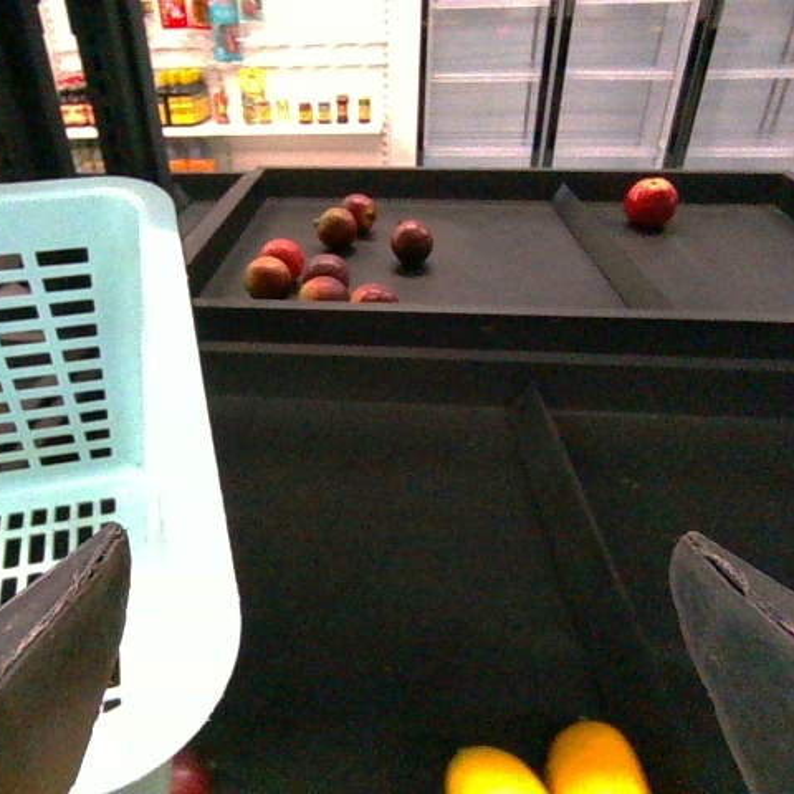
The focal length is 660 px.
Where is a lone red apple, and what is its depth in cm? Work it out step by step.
Position in the image: (654, 200)
Endpoints: (650, 177), (650, 232)
Span in the image = 232 - 177 = 55 px
Actual span ≈ 10.2 cm
Depth = focal length × actual span / span in the image = 660 × 10.2 / 55 = 122.4 cm
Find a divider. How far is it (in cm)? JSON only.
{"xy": [612, 248], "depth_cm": 110.5}
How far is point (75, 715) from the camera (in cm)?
8.4
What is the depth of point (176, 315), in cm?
26.1
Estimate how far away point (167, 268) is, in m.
0.28
